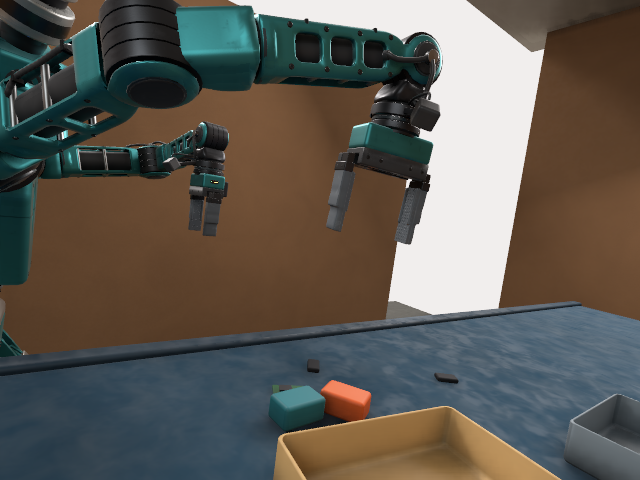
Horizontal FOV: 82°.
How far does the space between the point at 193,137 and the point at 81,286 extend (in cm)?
173.0

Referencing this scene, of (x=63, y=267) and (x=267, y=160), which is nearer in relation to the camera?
(x=63, y=267)

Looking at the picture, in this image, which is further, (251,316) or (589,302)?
(251,316)

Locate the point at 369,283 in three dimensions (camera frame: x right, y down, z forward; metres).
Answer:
(0.461, 0.405, 3.421)

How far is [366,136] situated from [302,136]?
2441mm

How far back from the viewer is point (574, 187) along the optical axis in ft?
7.483

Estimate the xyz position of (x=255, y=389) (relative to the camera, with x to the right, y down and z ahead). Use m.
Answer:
(-0.089, 0.207, 0.510)

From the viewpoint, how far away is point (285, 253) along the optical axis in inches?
111.63

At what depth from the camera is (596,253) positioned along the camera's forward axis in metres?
2.169

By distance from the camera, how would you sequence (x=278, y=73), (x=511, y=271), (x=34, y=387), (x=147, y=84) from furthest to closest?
(x=511, y=271), (x=34, y=387), (x=278, y=73), (x=147, y=84)

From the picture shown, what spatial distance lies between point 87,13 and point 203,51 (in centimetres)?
217.2

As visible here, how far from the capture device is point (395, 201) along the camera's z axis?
3466 mm

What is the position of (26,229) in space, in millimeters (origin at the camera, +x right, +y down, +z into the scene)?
(-481, -17, 602)

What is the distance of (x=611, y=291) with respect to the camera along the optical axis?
6.892ft

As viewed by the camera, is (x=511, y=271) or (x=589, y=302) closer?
(x=589, y=302)

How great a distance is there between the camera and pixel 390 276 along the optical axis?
357.7 cm

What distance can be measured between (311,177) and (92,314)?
67.84 inches

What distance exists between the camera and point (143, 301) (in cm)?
228.0

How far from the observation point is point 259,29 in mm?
354

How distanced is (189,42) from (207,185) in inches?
19.10

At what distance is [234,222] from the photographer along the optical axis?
255.5cm

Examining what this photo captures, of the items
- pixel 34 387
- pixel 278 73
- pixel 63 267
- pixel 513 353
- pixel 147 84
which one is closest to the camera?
pixel 147 84

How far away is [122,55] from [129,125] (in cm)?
206.7
